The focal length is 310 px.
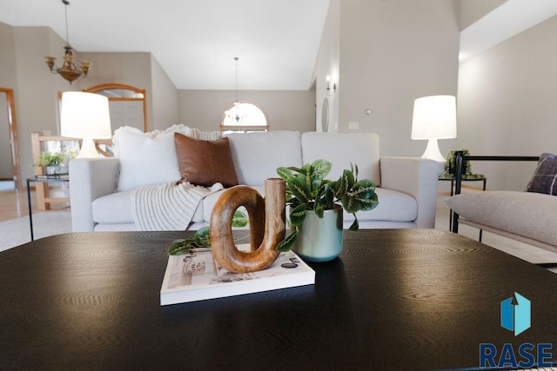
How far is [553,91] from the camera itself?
3963 millimetres

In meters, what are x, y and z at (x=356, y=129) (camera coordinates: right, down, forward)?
(1.10, -0.80, 4.41)

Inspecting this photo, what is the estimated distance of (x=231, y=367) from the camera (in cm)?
40

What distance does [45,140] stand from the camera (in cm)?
399

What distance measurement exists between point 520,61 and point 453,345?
5490 mm

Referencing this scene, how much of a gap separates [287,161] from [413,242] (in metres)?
1.53

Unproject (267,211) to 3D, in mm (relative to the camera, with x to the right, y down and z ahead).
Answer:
(-23, 56, 671)

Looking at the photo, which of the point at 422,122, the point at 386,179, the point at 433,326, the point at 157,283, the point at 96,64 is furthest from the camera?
the point at 96,64

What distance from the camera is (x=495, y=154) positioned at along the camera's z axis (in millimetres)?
5086

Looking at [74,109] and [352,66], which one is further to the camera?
[352,66]

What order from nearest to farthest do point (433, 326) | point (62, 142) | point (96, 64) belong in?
point (433, 326) → point (62, 142) → point (96, 64)

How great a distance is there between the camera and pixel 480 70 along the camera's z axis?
5.31 metres

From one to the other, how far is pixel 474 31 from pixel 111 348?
5487mm

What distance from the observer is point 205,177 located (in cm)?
213

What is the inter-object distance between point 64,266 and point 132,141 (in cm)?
158

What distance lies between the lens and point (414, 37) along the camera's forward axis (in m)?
4.36

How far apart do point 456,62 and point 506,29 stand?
81cm

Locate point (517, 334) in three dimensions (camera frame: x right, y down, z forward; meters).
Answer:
(0.36, 0.22, 0.47)

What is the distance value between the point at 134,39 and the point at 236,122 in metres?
3.53

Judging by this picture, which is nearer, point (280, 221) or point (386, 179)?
point (280, 221)

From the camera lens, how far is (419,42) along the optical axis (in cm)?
436

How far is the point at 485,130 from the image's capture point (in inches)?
205

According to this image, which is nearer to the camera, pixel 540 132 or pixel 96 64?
pixel 540 132
